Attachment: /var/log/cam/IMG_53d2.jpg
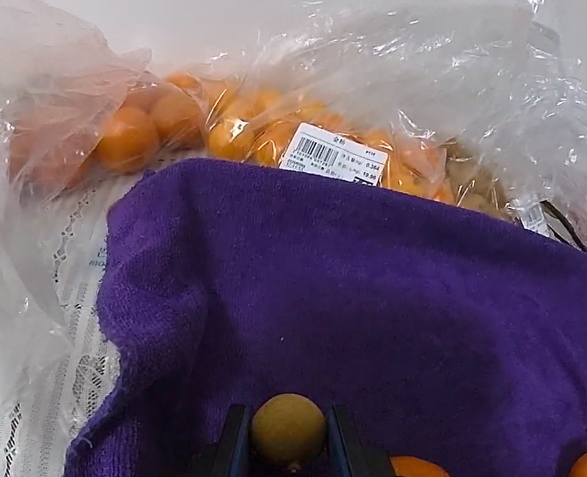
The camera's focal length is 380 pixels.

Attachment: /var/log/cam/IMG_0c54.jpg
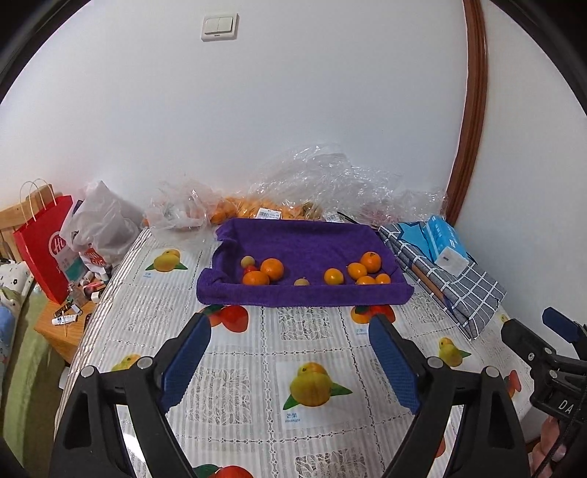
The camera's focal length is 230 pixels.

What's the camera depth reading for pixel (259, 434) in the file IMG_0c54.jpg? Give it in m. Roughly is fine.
about 0.19 metres
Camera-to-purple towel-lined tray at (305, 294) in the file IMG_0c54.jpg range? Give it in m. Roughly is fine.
about 0.34 metres
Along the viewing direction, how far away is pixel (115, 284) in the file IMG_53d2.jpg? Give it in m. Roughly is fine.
about 0.11 metres
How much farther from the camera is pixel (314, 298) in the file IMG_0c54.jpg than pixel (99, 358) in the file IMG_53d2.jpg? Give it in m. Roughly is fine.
0.22 metres
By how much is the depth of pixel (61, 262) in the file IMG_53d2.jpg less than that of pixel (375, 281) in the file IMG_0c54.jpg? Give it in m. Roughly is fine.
0.22 metres
